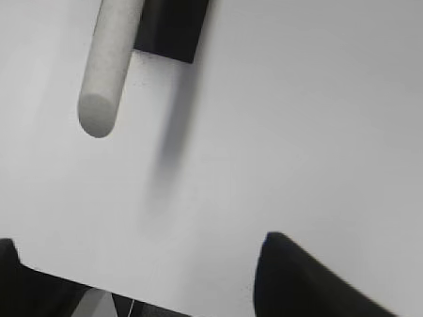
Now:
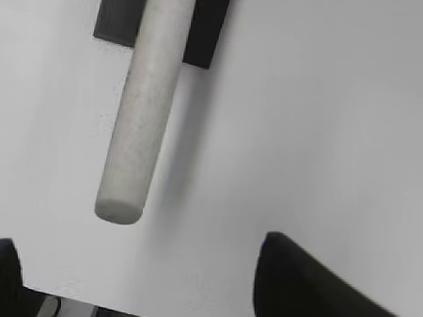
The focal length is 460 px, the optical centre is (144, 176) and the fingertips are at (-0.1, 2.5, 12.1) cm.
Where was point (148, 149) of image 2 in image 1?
[119, 50]
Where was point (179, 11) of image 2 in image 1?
out of view
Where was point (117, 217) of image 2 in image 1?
[95, 124]
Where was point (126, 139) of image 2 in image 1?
[101, 42]
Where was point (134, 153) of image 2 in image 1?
[108, 54]
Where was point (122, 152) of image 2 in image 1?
[98, 53]
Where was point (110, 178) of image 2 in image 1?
[88, 77]
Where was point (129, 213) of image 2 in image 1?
[104, 114]
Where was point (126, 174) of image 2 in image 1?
[101, 71]
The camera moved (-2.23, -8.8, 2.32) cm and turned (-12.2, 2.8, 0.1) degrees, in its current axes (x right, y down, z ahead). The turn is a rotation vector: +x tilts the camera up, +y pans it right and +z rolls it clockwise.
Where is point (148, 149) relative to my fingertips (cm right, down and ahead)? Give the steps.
In image 1: (119, 50)
Lens distortion: small
Corrected for the turn = (119, 50) rotated by (12.2, -2.8, -0.1) degrees = (93, -64)
Shift in y = -64 - 149 = -213 px
Pixels from centre = -64 - 176 = -240 px
Depth = (focal length * move down - pixels from centre * move ahead) / shift = (460 * (-8.8) - (-240) * 2.32) / (-213) = (-4048 - (-556.8)) / (-213) = -3491.2 / (-213) = 16.4 cm
Right of the camera = (x - centre x) * depth / focal length = (148 - 144) * 16.4 / 460 = 0.1 cm
Down from the camera = (y - centre y) * depth / focal length = (149 - 176) * 16.4 / 460 = -1.0 cm
Offset = (right, down, depth) - fingertips = (0.1, -1.0, 16.4) - (-0.1, 2.5, 12.1) = (0.2, -3.5, 4.3) cm
Would the fingertips close on that exact spot? no
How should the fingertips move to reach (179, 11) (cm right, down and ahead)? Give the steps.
In image 1: out of view, so can't triangulate
Depth: about 16.2 cm
Right of the camera = (x - centre x) * depth / focal length = (179 - 144) * 16.2 / 460 = 1.2 cm
Down from the camera = (y - centre y) * depth / focal length = (11 - 176) * 16.2 / 460 = -5.8 cm
Offset = (right, down, depth) - fingertips = (1.2, -5.8, 16.2) - (-0.1, 2.5, 12.1) = (1.3, -8.3, 4.1) cm
Would the fingertips close on that exact spot? no
